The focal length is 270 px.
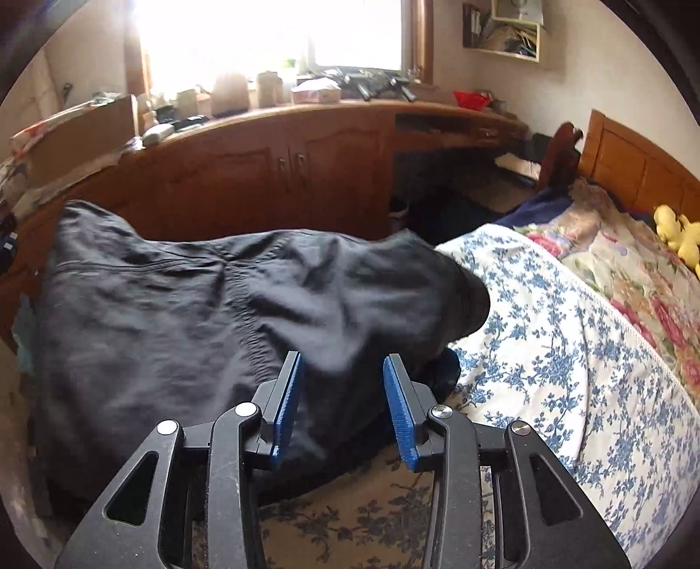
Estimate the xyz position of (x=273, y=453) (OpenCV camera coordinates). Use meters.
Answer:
(-0.019, 0.044, 0.062)

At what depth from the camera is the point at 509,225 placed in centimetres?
62.6

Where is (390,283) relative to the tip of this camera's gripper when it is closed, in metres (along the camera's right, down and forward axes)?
(0.036, -0.041, 0.075)

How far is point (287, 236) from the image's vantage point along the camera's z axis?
27.3 centimetres

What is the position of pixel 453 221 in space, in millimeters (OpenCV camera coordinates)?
(477, -295, 1061)

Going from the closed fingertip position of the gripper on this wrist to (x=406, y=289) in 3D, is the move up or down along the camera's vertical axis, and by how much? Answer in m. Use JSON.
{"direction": "up", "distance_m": 0.037}

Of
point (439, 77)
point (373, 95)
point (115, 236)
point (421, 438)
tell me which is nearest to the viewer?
point (421, 438)

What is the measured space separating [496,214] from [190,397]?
103.9 centimetres

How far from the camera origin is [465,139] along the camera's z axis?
1.032m

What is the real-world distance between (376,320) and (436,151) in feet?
3.907

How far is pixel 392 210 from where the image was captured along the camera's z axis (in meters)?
1.205

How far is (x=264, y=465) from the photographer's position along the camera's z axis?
6.2 centimetres

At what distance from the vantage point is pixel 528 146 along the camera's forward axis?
117.9 cm

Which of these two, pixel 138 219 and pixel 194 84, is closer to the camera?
pixel 138 219

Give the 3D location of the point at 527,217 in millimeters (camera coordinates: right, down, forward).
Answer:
(560, -221, 655)

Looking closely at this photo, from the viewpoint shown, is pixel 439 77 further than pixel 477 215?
Yes

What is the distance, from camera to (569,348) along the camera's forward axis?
0.318m

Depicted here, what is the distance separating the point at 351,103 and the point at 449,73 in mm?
1113

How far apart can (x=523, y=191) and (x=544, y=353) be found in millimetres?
978

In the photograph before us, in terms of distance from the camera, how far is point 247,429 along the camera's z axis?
0.068 meters

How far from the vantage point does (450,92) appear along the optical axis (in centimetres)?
125.2

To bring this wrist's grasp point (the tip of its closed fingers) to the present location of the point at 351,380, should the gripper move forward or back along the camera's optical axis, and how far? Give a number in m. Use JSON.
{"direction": "forward", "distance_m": 0.037}

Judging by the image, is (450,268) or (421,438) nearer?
(421,438)

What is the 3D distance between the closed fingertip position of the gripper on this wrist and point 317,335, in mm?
60

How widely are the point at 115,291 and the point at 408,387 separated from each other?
0.676 feet

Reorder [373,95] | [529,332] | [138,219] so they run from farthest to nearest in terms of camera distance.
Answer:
[373,95] → [138,219] → [529,332]

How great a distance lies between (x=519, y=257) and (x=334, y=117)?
630 mm
